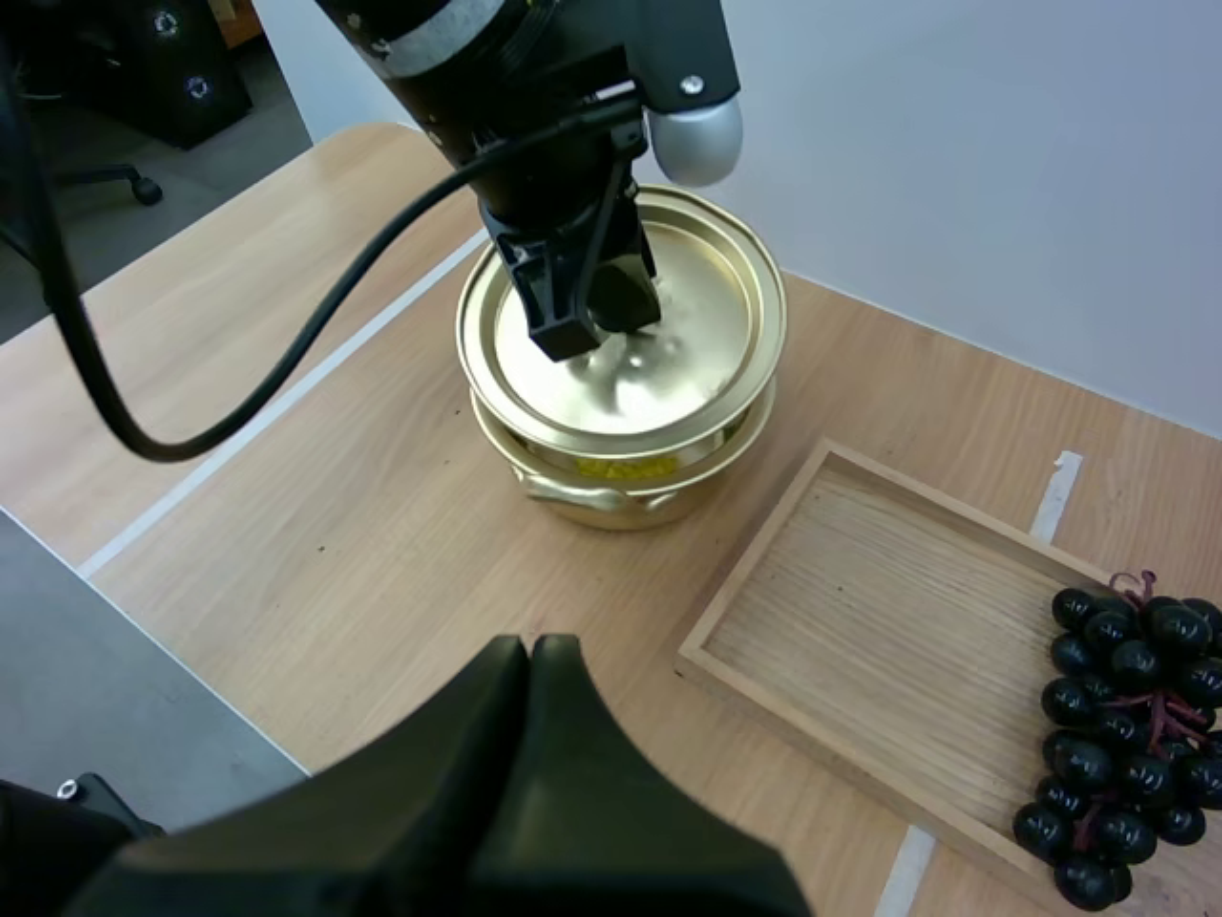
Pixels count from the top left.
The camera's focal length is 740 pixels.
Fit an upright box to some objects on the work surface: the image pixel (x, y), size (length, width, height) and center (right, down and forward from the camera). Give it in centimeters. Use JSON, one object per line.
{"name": "gold metal pot", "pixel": [642, 503], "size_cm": [14.4, 5.8, 8.5], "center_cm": [0.9, 2.2, 38.5]}

